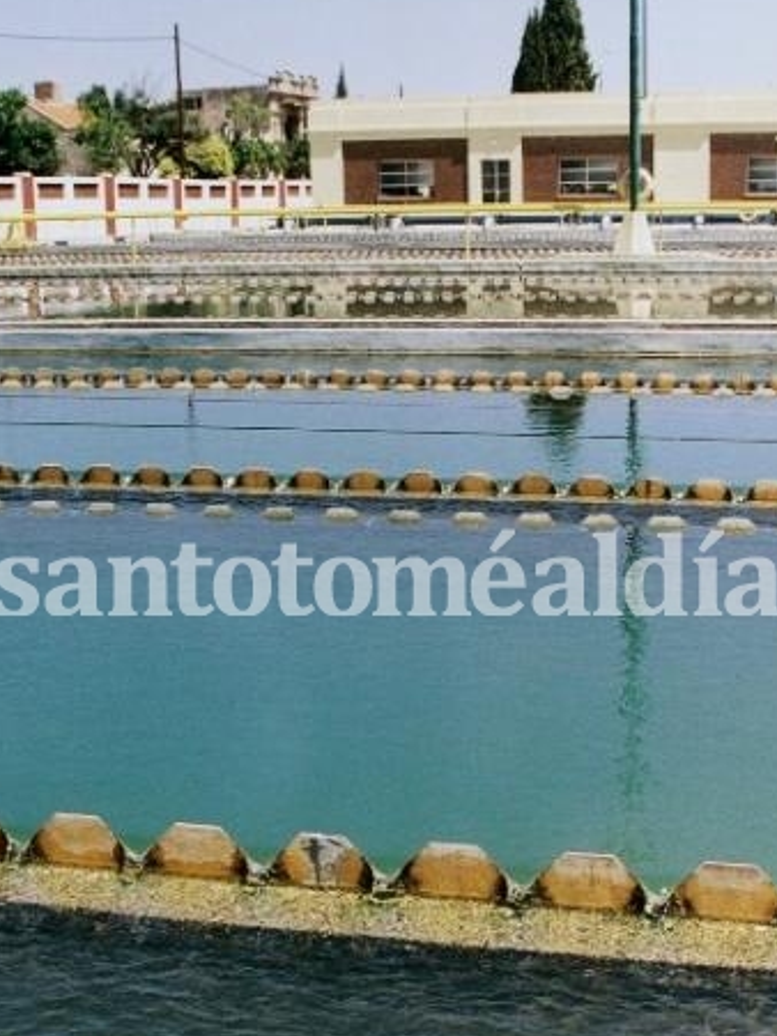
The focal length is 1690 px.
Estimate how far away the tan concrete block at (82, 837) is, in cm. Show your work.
Edge pixels: (29, 846), (125, 852)
Physical size ≈ 25.7 cm
Apparent size = √((125 − 29)² + (852 − 846)²) = 96 px
Depth = focal length × physical size ÷ apparent size = 1690 × 25.7 ÷ 96 = 452.4 cm
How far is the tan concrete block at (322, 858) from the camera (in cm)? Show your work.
Edge pixels: (271, 868), (374, 877)
Physical size ≈ 26.2 cm
Apparent size = √((374 − 271)² + (877 − 868)²) = 103 px
Depth = focal length × physical size ÷ apparent size = 1690 × 26.2 ÷ 103 = 429.9 cm
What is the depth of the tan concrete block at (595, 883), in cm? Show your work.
Edge pixels: (532, 887), (645, 894)
Physical size ≈ 27.8 cm
Apparent size = √((645 − 532)² + (894 − 887)²) = 113 px
Depth = focal length × physical size ÷ apparent size = 1690 × 27.8 ÷ 113 = 415.8 cm
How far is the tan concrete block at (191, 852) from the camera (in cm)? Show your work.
Edge pixels: (145, 856), (248, 865)
Physical size ≈ 26.9 cm
Apparent size = √((248 − 145)² + (865 − 856)²) = 103 px
Depth = focal length × physical size ÷ apparent size = 1690 × 26.9 ÷ 103 = 441.4 cm
